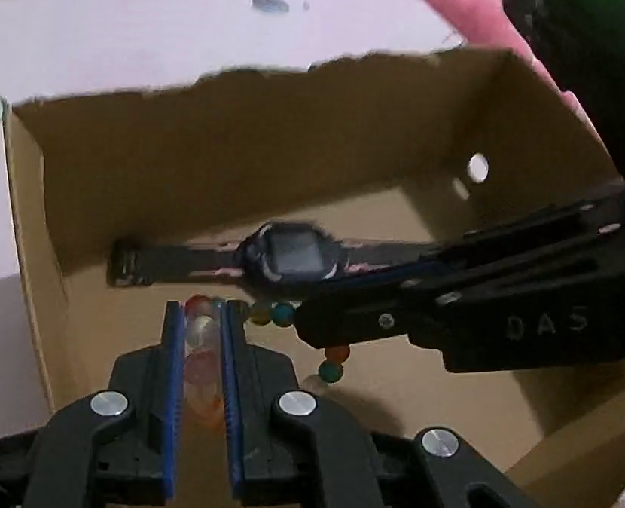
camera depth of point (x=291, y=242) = 26 cm
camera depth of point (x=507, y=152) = 30 cm
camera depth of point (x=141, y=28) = 36 cm
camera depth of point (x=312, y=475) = 7 cm
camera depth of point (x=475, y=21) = 48 cm
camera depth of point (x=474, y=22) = 48 cm
